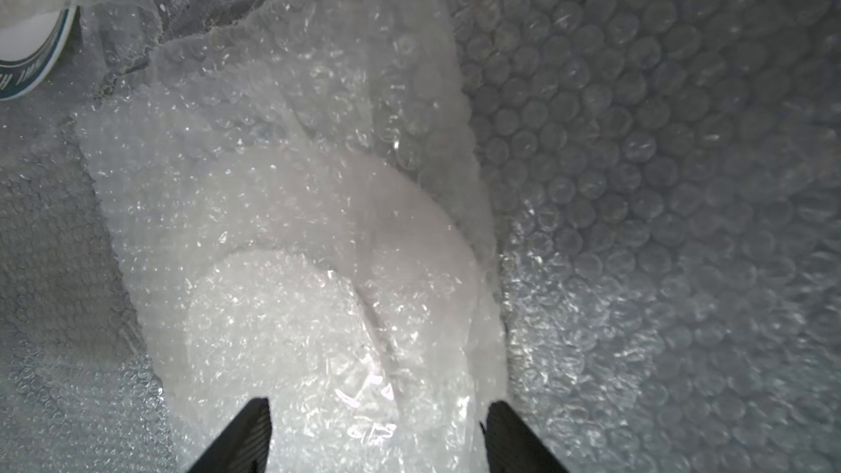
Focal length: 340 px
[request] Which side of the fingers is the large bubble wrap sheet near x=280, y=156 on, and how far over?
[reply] Approximately 4.6 cm to the left.
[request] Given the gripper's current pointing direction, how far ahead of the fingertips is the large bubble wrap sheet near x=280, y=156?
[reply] About 7.7 cm, forward only.
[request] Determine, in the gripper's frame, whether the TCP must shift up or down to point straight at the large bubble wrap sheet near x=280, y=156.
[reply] It's up.
